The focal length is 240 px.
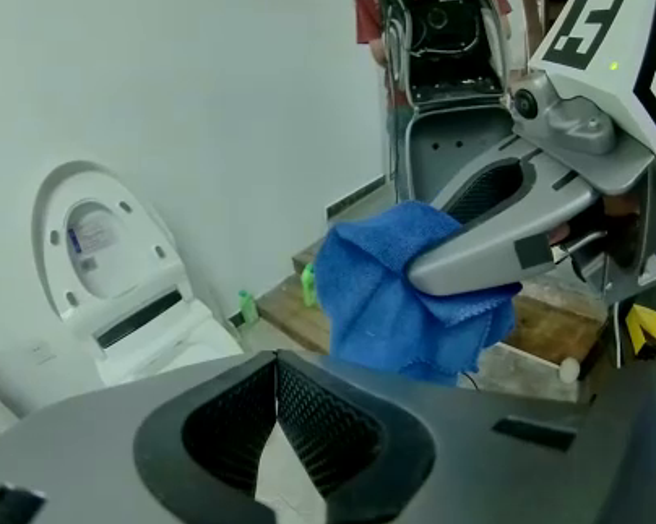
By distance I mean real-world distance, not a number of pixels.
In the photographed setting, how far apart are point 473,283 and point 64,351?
121.6 cm

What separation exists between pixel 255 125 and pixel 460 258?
3.814 ft

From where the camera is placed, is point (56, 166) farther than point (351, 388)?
Yes

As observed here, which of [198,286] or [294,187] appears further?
[294,187]

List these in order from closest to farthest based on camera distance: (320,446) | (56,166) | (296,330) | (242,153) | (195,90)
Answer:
1. (320,446)
2. (56,166)
3. (195,90)
4. (242,153)
5. (296,330)

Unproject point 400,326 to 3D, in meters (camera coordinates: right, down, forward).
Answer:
(0.045, 0.040, 0.153)

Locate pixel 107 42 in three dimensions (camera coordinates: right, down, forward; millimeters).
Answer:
(-710, -730, 414)

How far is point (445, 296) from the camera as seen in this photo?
0.14m

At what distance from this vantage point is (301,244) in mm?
1528

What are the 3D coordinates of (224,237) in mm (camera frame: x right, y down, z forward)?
(-475, -107, 1066)

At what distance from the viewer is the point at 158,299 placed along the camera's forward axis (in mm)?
697

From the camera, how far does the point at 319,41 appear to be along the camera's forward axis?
1141 mm

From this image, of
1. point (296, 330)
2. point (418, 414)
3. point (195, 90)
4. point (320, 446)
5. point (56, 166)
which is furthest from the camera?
point (296, 330)

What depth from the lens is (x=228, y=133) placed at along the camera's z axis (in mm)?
914

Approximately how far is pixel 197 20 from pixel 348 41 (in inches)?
45.18

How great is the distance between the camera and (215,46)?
0.72m

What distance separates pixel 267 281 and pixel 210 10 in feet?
4.58

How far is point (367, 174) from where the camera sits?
76.26 inches

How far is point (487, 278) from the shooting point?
0.12m

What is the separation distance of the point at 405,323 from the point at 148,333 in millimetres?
799

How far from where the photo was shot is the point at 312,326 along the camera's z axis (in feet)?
3.88

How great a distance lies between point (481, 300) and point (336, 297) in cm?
8.8

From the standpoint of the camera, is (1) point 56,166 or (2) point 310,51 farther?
(2) point 310,51
